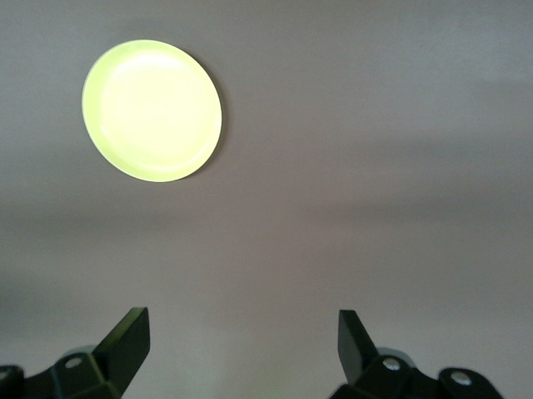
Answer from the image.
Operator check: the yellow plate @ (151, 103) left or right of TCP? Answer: Left
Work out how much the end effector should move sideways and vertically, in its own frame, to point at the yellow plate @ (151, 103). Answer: Left by 14.7 centimetres / up by 16.0 centimetres
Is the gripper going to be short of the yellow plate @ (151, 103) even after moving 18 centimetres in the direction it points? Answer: Yes
